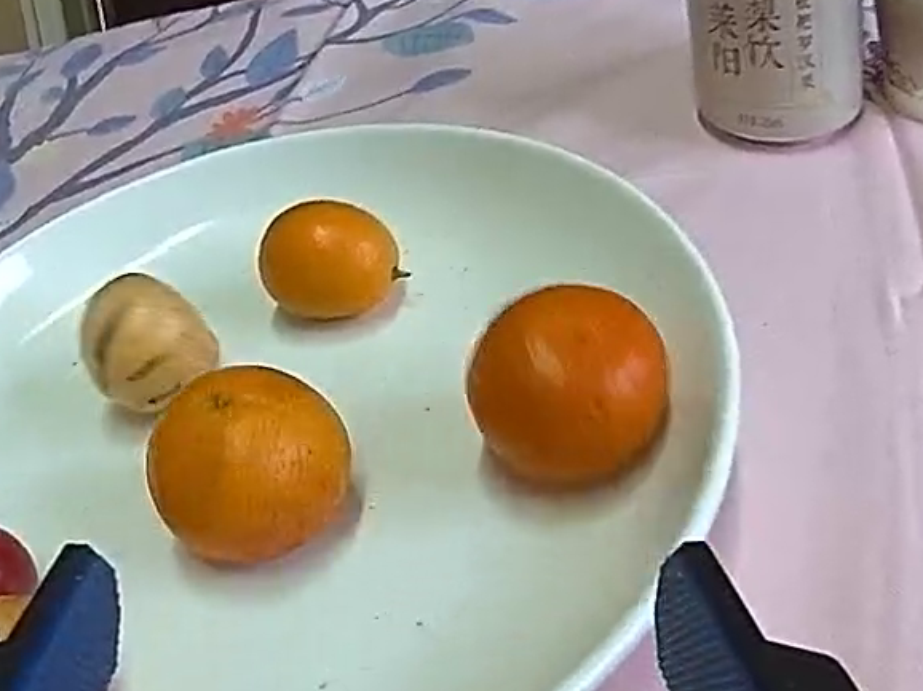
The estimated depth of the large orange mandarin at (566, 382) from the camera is 20.7 centimetres.
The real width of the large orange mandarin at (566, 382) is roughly 4.5 centimetres.
